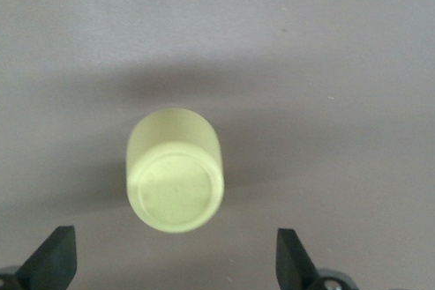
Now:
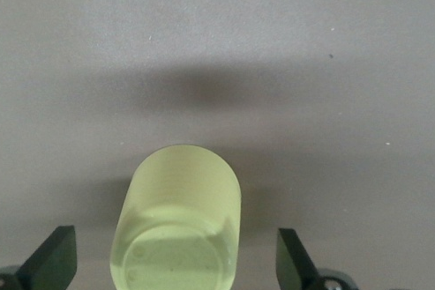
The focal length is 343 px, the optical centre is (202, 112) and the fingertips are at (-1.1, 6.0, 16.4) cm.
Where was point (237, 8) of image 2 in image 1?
out of view
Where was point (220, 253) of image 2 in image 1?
[211, 172]
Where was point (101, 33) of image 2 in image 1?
[97, 18]
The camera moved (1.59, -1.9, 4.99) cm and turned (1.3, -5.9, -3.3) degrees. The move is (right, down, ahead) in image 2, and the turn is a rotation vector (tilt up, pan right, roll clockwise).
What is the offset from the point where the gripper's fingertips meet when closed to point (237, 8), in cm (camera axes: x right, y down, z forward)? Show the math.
Same point in image 1: out of view, so can't triangulate
Depth by eye ≈ 21.5 cm
Right of the camera = (x - centre x) · depth / focal length = (237 - 202) · 21.5 / 343 = 2.2 cm
Down from the camera = (y - centre y) · depth / focal length = (8 - 112) · 21.5 / 343 = -6.5 cm
From the fingertips = (right, down, depth) - fingertips = (2.2, -6.5, 21.5) - (-1.1, 6.0, 16.4) = (3.3, -12.5, 5.1) cm
If I closed now, would that point be between the fingertips? no
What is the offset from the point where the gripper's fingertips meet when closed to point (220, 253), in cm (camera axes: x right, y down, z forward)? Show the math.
Same point in image 1: (211, 172)
Lens distortion: small
With the camera's turn undone = (211, 172) rotated by (-1.3, 5.9, 3.3) degrees = (243, 182)
Disparity in y = 182 - 253 = -71 px
Pixels from centre = 182 - 112 = 70 px
Depth = (focal length · move down - pixels from centre · move ahead) / disparity = (343 · (-1.9) - 70 · 4.99) / (-71) = (-651.7 - 349.3) / (-71) = -1001 / (-71) = 14.1 cm
Right of the camera = (x - centre x) · depth / focal length = (220 - 202) · 14.1 / 343 = 0.7 cm
Down from the camera = (y - centre y) · depth / focal length = (253 - 112) · 14.1 / 343 = 5.8 cm
From the fingertips = (right, down, depth) - fingertips = (0.7, 5.8, 14.1) - (-1.1, 6.0, 16.4) = (1.8, -0.2, -2.3) cm
If I closed now, would that point be between the fingertips? yes
